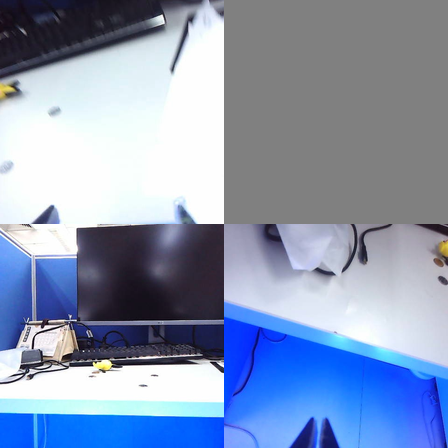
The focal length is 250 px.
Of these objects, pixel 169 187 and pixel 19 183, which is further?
pixel 19 183

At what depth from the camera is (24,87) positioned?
0.49 meters

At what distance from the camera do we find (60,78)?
475 mm

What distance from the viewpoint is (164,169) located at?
0.843 feet

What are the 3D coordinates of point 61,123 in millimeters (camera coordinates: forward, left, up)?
(373, 71, -16)

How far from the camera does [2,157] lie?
0.36 meters

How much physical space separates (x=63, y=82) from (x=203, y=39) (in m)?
0.25

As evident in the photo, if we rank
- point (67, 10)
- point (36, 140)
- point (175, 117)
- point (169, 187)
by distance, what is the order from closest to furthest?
point (169, 187), point (175, 117), point (36, 140), point (67, 10)

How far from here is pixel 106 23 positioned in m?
0.50

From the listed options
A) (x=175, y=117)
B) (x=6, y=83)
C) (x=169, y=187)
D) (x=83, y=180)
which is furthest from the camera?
(x=6, y=83)

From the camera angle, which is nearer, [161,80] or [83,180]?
[83,180]

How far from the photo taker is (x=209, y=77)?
1.118ft

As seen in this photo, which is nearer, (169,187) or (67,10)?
(169,187)

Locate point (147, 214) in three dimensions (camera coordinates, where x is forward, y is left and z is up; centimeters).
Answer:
(22.9, -3.3, -9.3)

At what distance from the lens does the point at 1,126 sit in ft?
1.37

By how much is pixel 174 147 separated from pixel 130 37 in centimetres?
29.6

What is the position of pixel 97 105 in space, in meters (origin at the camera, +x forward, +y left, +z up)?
(0.379, 0.021, 0.010)

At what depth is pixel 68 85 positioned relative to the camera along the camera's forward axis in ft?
1.47

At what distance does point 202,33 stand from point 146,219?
322 mm

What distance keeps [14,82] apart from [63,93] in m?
0.14

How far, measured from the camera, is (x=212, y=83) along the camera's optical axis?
328 millimetres

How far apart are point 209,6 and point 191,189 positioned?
0.34m

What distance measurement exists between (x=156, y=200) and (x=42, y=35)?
1.429 ft
